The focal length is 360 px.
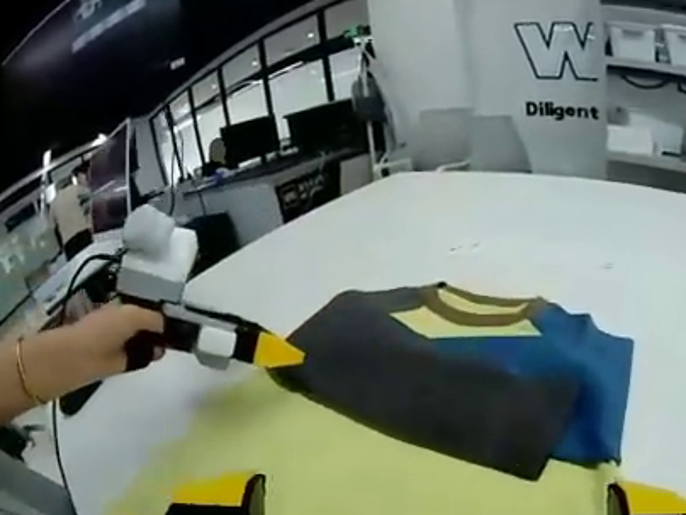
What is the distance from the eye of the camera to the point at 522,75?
6.915ft

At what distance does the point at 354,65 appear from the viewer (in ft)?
11.086

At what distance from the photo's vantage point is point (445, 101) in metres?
2.251

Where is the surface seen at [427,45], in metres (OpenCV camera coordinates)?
(0.483, -1.529, 2.175)

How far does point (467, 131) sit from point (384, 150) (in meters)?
0.799

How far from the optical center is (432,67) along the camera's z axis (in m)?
2.215

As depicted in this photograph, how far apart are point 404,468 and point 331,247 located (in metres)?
0.473

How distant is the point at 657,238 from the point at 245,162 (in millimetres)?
2932

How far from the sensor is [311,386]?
0.313 m

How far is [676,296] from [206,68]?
18.879 ft

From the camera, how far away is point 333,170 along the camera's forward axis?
8.183 ft

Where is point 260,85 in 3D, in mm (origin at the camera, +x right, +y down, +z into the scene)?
(-1160, -2224, 4201)

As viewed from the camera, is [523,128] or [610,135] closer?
[610,135]

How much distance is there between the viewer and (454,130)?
6.626 feet

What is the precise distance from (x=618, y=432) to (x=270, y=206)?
2.244 meters

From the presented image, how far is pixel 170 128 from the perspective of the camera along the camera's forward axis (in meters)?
5.672

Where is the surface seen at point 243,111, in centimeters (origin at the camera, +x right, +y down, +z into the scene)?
(-143.2, -200.7, 451.2)

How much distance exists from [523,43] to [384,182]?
1925 mm

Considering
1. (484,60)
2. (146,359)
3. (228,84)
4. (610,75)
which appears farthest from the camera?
(228,84)

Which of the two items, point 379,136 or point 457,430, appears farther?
point 379,136

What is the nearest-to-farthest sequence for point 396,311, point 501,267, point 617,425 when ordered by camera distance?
point 617,425
point 396,311
point 501,267

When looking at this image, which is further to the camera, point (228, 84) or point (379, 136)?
point (228, 84)

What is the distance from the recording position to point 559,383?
0.750 feet
